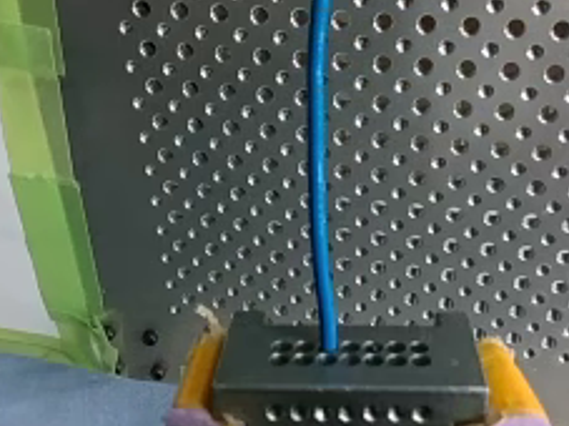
(1) How far off is pixel (307, 261) from whoever took this picture? Answer in a sentence.
Solution: The camera is 442 mm from pixel (307, 261).
(2) Is pixel (276, 6) out past 900 mm from the camera? Write 1 for yes and 0 for no.
Solution: 0
(3) Along the viewing direction, how far away is pixel (266, 286)? Tell me briefly.
Solution: Looks like 456 mm.
(4) Are the camera and pixel (151, 109) more than 900 mm apart? Write 1 for yes and 0 for no.
Solution: 0
(5) Which is farther away in this picture, pixel (374, 18) or pixel (545, 319)? Tell me briefly.
Solution: Pixel (545, 319), I'd say.
(6) Tell me how far into the scene pixel (454, 286) sits, measured from the camera. Answer in a sentence.
Solution: Its depth is about 420 mm.
(7) What is the distance between pixel (266, 286) and pixel (307, 261), measured point to point? Tell me briefly.
Solution: Close to 32 mm.
